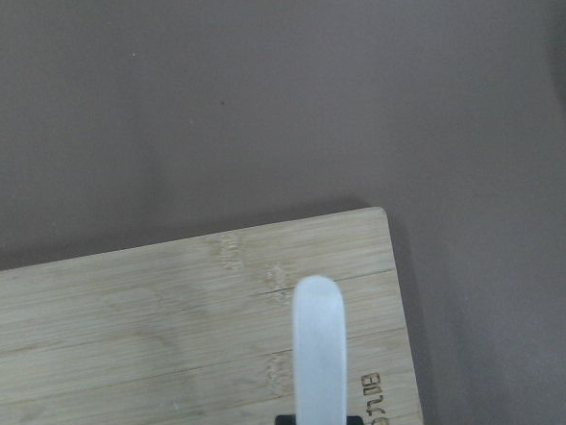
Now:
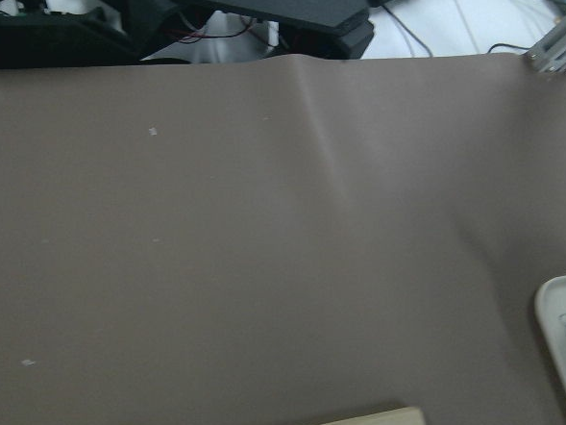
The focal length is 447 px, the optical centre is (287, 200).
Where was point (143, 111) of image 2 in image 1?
out of view
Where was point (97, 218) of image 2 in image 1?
out of view
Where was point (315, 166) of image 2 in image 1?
out of view
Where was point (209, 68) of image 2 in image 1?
out of view
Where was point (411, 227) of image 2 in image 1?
out of view
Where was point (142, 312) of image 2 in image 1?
out of view
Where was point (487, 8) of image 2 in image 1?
out of view
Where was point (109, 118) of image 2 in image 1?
out of view
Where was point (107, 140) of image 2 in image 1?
out of view
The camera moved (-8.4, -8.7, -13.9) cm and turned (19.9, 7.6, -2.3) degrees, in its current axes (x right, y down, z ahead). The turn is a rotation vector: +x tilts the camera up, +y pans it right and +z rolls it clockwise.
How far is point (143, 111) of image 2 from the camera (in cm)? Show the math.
In image 1: out of view, so can't triangulate
Depth by eye ~ 42.5 cm
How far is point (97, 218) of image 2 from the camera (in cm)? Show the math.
In image 1: out of view, so can't triangulate
Depth by eye ~ 38.0 cm
